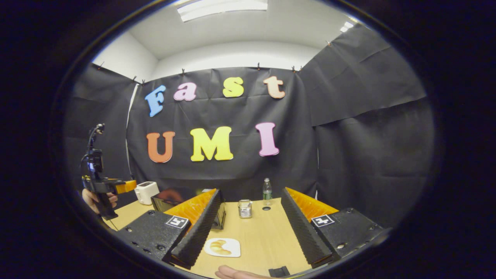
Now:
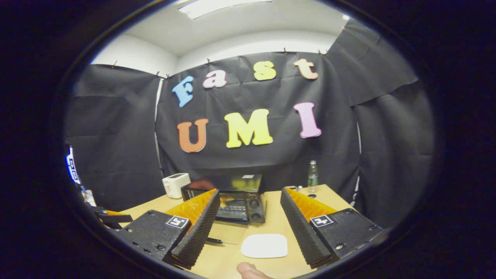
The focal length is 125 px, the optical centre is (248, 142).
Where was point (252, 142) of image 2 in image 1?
[214, 157]
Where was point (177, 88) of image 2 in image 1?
[150, 96]
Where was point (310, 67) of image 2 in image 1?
[279, 86]
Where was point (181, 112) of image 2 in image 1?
[151, 122]
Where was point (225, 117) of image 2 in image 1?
[191, 131]
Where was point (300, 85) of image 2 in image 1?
[265, 104]
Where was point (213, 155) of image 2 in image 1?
[179, 167]
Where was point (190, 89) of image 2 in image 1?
[162, 99]
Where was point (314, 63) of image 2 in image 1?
[283, 81]
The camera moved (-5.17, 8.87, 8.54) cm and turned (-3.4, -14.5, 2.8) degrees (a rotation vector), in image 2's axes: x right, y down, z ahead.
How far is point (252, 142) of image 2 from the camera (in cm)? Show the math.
Same point in image 1: (214, 157)
Lens distortion: small
Corrected for the turn = (214, 157) rotated by (3.4, 14.5, -2.8) degrees = (247, 150)
Disparity in y = 150 - 142 = 8 px, too small to triangulate
Depth by eye: about 95.2 cm
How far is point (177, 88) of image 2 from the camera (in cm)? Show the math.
Same point in image 1: (150, 96)
Lens distortion: too large to triangulate
Depth by eye: about 115.9 cm
